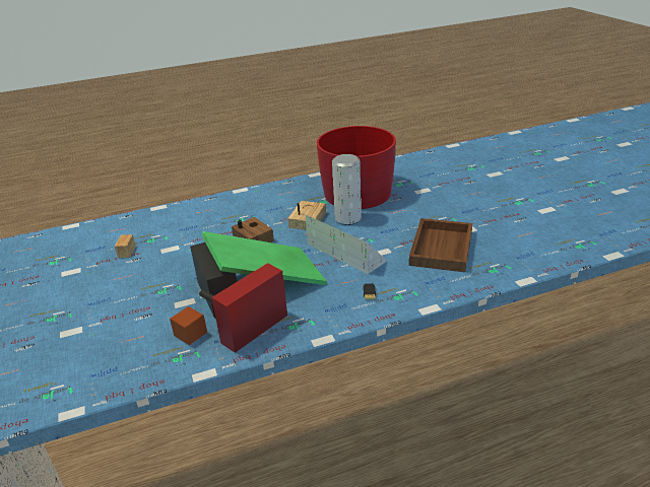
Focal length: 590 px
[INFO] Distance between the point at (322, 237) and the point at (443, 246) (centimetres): 22 centimeters
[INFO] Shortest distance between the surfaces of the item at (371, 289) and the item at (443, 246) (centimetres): 9 centimeters
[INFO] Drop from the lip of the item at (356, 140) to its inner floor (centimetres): 12 centimeters
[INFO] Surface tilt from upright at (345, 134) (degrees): 1 deg
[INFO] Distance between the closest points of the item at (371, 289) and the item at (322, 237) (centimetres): 4 centimeters
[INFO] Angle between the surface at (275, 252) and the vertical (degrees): 63 deg
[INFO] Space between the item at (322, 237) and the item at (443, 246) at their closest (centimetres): 4 centimeters
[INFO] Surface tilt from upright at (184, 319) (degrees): 89 deg
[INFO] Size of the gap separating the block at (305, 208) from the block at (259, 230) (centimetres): 5 centimeters
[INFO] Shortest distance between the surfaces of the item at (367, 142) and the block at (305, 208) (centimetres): 3 centimeters
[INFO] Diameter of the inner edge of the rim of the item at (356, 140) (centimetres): 16 centimeters
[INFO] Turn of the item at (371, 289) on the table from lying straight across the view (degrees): 89 deg
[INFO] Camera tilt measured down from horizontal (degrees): 33 deg
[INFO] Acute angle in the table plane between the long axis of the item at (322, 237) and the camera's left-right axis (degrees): 44 deg
